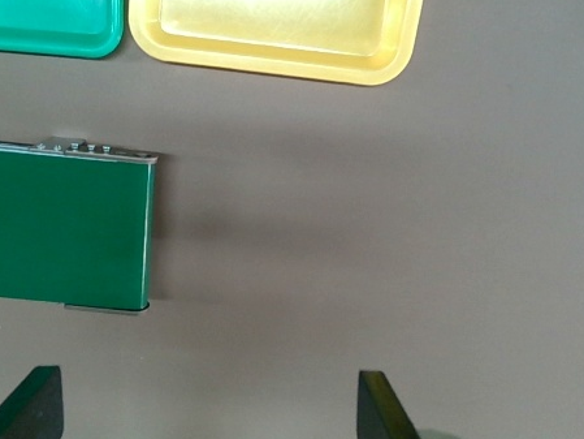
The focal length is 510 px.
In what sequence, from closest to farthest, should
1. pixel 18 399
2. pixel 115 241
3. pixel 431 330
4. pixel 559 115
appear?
pixel 18 399 → pixel 115 241 → pixel 559 115 → pixel 431 330

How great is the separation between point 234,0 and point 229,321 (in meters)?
0.34

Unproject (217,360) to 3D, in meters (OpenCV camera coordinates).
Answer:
(-0.089, 0.166, 0.598)

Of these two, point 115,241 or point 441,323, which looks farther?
point 441,323

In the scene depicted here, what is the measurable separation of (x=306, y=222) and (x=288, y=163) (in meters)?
0.07

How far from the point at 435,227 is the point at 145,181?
31.3cm

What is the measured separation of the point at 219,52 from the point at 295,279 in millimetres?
258

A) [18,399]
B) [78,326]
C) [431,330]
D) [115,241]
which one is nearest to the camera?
[18,399]

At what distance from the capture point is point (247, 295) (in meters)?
0.57

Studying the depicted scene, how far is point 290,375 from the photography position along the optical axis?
613 millimetres

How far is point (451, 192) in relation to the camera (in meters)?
0.55

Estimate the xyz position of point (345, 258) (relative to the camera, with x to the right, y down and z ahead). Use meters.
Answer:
(0.058, 0.043, 0.567)

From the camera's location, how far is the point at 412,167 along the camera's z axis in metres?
0.54

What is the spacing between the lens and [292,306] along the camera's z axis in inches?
22.93

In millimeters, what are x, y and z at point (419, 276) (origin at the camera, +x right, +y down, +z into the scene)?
(142, 64, 582)

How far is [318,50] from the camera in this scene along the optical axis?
49.0cm

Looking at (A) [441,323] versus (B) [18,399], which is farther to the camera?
(A) [441,323]

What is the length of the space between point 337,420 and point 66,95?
1.615 feet

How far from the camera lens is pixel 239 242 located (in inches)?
21.69

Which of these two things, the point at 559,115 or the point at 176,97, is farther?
the point at 559,115

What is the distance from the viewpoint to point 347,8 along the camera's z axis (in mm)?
480

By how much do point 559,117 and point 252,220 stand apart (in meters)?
0.33

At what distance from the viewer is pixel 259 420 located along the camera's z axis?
63.1cm
